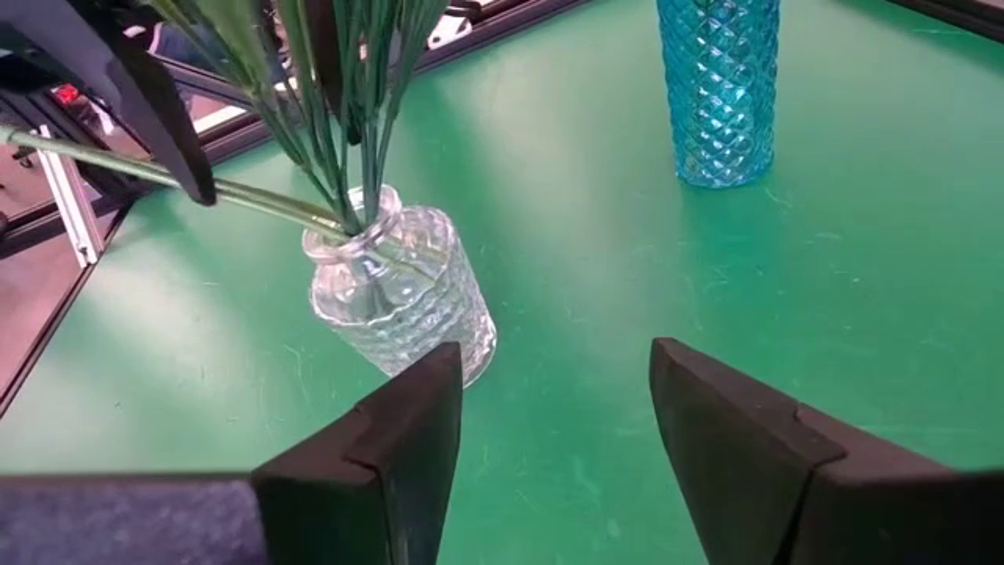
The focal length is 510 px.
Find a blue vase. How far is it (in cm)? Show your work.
Pixel: (719, 32)
Endpoints: (669, 94), (774, 94)
Span in pixels = 774 - 669 = 105 px
Physical span ≈ 5.0 cm
Distance from the camera = focal length * physical span / span in pixels = 510 * 5.0 / 105 = 24.3 cm
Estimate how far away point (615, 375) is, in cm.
23.4
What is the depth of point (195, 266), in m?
0.434
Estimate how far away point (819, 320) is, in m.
0.219
